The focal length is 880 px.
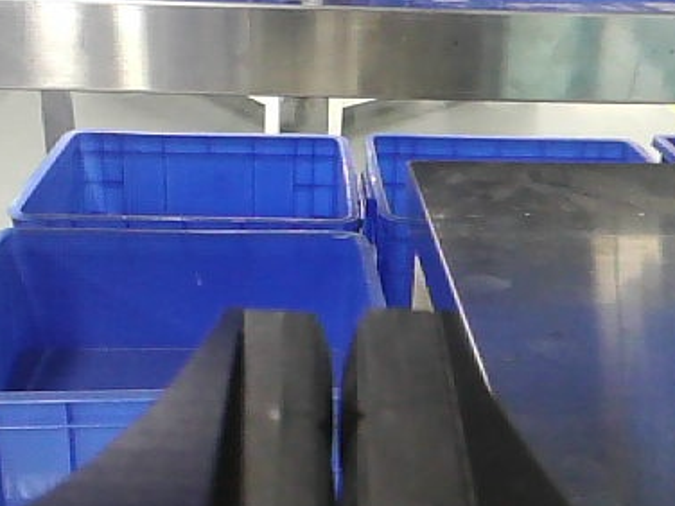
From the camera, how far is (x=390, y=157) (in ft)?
4.58

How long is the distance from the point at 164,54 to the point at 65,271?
548 mm

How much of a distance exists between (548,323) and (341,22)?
23.7 cm

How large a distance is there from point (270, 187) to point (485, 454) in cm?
135.2

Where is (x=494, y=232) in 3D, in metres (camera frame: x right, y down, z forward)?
(0.089, -0.012, 0.507)

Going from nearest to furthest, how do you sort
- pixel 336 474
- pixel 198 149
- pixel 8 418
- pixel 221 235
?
pixel 336 474
pixel 8 418
pixel 221 235
pixel 198 149

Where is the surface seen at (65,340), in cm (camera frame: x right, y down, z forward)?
(-32.6, 10.4, 106.6)

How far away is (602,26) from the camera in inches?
21.97

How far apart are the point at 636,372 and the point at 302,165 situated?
1088 mm

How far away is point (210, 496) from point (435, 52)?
508 millimetres

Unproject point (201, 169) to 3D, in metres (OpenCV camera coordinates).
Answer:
(-0.213, -0.131, 1.377)

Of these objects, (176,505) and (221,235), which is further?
(221,235)

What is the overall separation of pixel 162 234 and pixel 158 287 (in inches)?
2.74

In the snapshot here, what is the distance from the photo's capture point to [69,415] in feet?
2.54

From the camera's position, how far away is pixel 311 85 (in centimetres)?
56.1

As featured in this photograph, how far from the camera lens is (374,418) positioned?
0.10m

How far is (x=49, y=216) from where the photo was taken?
40.90 inches

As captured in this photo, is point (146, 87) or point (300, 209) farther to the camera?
point (300, 209)

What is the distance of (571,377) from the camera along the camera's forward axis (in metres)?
0.38

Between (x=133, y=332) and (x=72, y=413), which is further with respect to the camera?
(x=133, y=332)

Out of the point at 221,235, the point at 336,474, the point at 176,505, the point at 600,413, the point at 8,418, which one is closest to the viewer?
the point at 176,505

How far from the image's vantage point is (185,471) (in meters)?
0.08

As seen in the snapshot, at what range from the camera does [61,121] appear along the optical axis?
52.20 inches
